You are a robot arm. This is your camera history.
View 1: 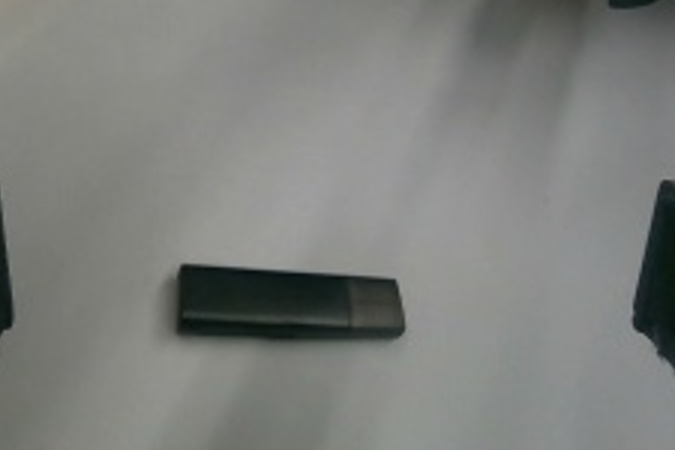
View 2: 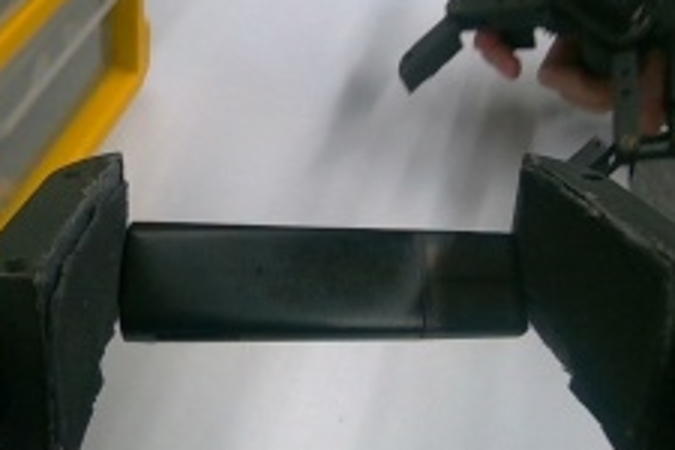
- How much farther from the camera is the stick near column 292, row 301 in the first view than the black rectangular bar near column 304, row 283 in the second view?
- 3.4 inches
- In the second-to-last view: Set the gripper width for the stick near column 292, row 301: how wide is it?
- 0.7 inches
